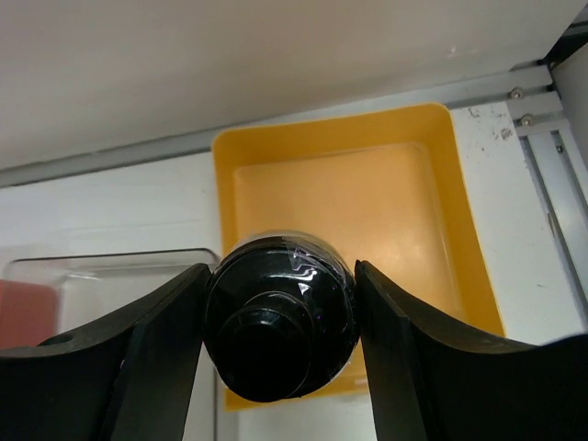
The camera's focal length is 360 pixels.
the surface at <147, 259> to the surface at <332, 217> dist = 6.4 inches
depth at the surface at <147, 259> = 12.3 inches
the surface at <481, 26> to the surface at <570, 58> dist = 5.0 inches
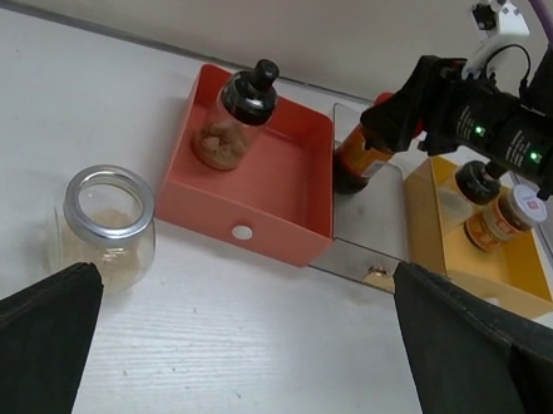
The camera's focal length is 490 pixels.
the surface at <336, 18> to the surface at <341, 378> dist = 18.4 inches
depth at the surface at <132, 143> = 21.2 inches
the surface at <296, 151> to the surface at <213, 287> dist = 9.6 inches
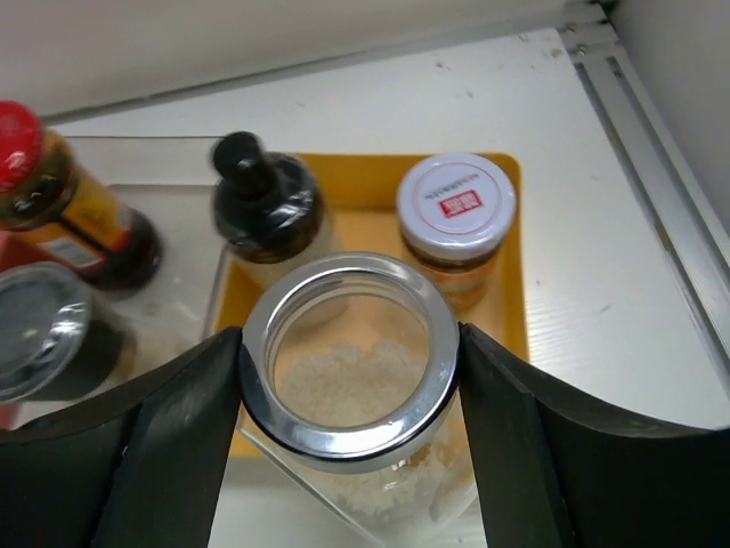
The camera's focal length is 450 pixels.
the surface at <208, 425> to the surface at <22, 363> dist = 4.7 inches
depth at the surface at <682, 188> = 13.4 inches
the surface at <7, 260> to the surface at <55, 339> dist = 6.6 inches
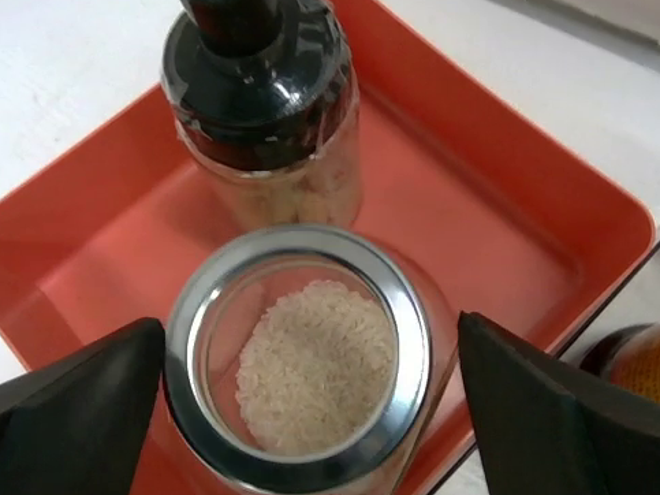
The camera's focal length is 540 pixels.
the surface at <325, 110> to the surface at <11, 345> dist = 5.3 inches
depth at the surface at <11, 345> = 7.3 inches
the surface at <442, 298> to the surface at <170, 342> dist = 5.4 inches
